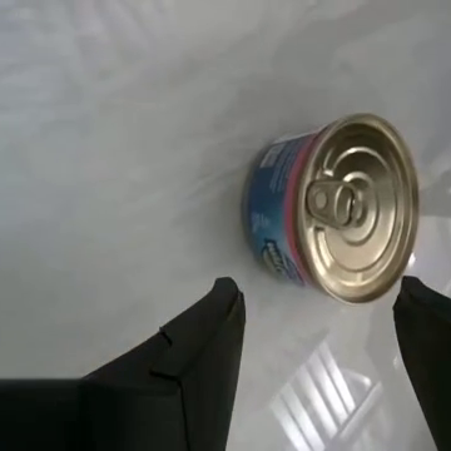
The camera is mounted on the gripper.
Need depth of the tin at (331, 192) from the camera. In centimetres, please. Somewhere near 16.9 cm.
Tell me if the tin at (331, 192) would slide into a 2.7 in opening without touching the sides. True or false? False
